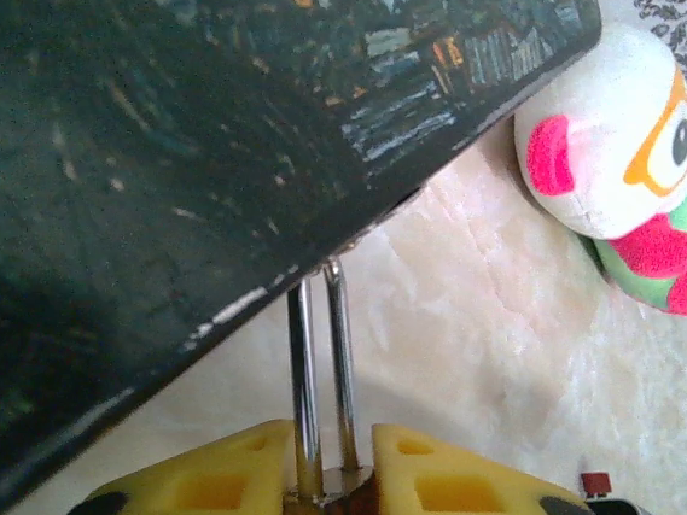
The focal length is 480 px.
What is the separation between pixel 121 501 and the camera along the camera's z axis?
6.0 cm

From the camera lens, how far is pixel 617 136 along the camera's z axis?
0.223m

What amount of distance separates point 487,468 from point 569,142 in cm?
20.0

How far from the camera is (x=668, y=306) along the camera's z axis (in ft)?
1.002

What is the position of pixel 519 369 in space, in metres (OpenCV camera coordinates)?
(0.090, 0.057, 0.243)

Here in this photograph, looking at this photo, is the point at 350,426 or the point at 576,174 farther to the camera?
the point at 576,174

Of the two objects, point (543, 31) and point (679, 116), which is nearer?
point (543, 31)

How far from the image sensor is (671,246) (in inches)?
10.08

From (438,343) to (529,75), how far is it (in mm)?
129

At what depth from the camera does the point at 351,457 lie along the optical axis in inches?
3.30

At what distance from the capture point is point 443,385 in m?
0.198

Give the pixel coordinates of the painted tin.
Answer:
(132, 161)

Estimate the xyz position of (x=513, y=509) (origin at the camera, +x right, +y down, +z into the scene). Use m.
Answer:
(0.022, 0.033, 0.061)

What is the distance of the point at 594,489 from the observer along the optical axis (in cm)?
26.0

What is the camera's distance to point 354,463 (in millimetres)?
83

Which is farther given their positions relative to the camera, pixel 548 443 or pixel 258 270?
pixel 548 443

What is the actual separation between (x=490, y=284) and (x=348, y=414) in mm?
169
